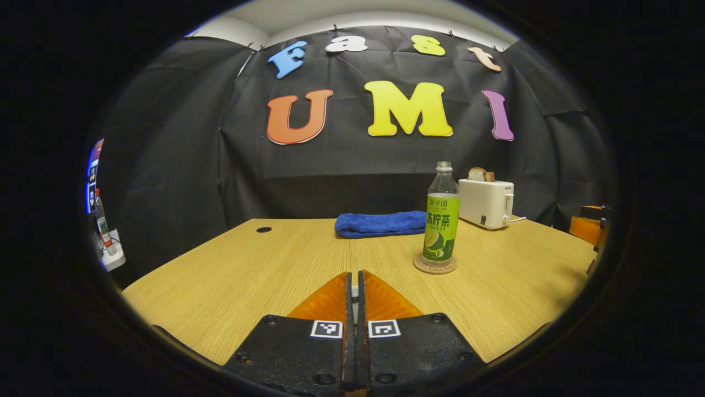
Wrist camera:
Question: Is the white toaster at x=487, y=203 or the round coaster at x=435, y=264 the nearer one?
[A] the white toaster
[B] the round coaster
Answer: B

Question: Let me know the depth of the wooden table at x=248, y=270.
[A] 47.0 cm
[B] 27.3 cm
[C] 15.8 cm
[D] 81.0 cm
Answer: B

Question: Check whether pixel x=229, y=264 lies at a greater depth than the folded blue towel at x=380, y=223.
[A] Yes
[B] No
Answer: B

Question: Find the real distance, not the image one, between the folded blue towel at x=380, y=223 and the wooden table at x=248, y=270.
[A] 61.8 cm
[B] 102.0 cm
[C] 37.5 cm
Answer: C

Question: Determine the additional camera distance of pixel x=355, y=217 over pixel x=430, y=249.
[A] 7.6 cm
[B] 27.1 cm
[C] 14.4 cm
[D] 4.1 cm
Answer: B

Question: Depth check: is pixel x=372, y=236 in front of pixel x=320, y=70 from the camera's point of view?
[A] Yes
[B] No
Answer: A

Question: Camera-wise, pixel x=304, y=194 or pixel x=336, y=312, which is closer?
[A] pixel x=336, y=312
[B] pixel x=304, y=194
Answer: A

